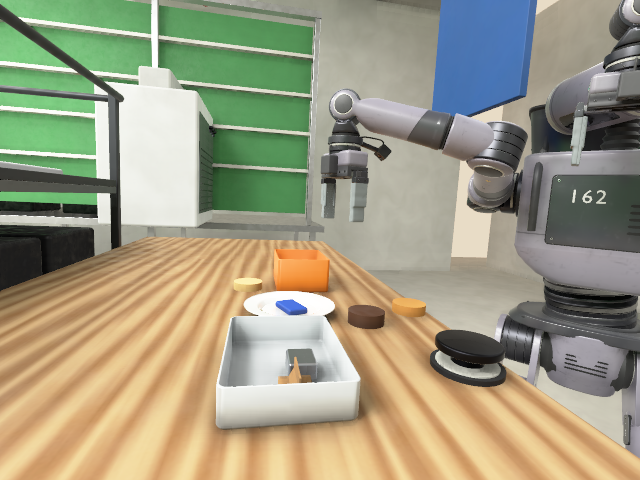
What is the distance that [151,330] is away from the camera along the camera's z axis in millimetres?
620

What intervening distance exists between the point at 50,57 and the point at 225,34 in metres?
1.461

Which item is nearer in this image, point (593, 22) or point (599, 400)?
point (599, 400)

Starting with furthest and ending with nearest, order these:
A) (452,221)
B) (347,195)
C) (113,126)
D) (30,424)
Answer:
1. (452,221)
2. (347,195)
3. (113,126)
4. (30,424)

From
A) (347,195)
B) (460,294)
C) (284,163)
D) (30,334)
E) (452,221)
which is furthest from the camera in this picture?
(452,221)

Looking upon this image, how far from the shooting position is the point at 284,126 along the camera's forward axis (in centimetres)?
328.3

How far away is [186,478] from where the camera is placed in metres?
0.303

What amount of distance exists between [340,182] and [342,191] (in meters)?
0.142

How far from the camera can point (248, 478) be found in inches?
12.06

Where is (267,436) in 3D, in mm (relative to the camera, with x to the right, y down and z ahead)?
(-55, 207, 361)

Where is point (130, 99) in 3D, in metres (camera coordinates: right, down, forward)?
(-1.263, -0.936, 2.283)

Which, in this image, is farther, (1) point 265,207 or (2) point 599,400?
(1) point 265,207

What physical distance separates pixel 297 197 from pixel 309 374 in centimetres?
299.5

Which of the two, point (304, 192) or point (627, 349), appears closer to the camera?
point (627, 349)

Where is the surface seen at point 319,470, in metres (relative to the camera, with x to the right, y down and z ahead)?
(0.000, 0.215, 0.319)

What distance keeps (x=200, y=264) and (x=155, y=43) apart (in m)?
2.645

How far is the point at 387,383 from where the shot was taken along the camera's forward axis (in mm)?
479

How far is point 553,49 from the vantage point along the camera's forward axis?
5.136m

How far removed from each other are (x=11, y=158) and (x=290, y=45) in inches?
103.14

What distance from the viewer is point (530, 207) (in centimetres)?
75.8

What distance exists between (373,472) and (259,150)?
126.00 inches

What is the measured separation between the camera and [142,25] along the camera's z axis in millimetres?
2965

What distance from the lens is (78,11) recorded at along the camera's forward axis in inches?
112.94
